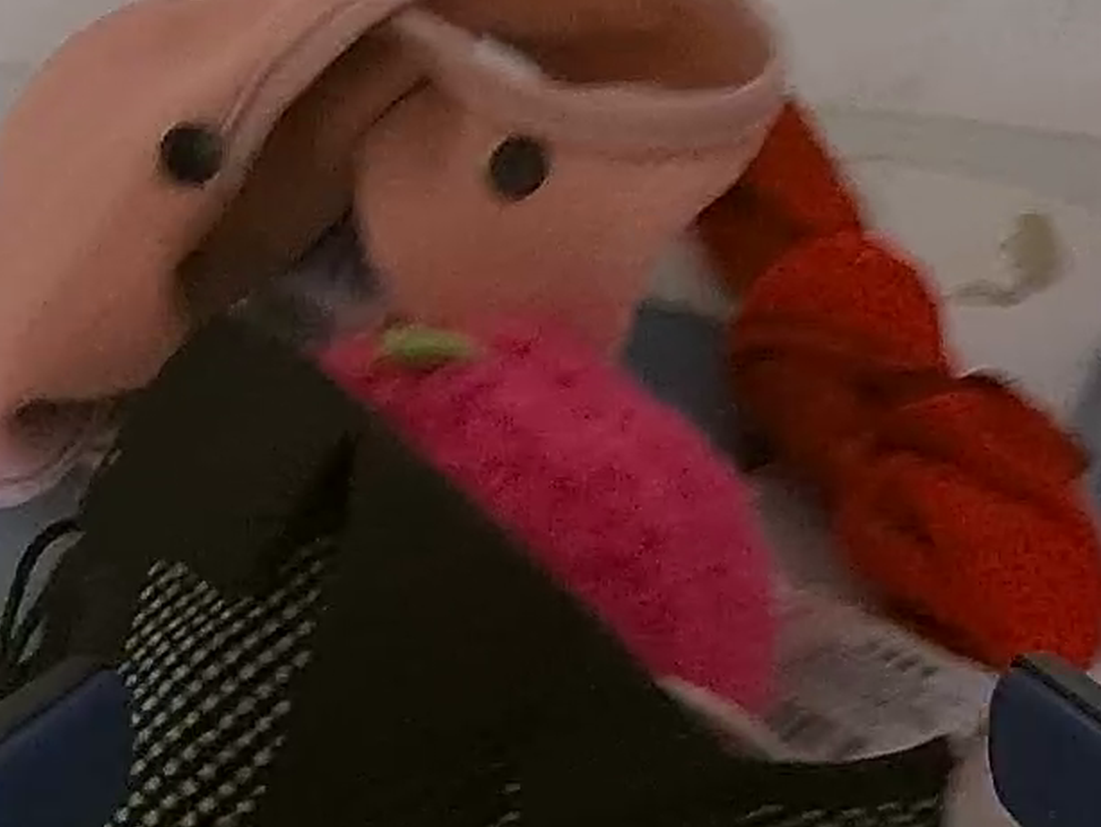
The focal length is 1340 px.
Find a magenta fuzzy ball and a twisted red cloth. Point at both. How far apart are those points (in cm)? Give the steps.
Magenta fuzzy ball: pixel (562, 452), depth ≈ 19.4 cm
Twisted red cloth: pixel (940, 478), depth ≈ 25.7 cm
Difference in the image plane ≈ 7.5 cm
Depth difference = 25.7 - 19.4 = 6.3 cm
Total distance = √(difference in the image plane² + depth difference²) = √(7.5² + 6.3²) = 9.8 cm
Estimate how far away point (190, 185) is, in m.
0.237
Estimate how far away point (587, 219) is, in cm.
23.5
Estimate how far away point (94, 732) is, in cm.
11.5
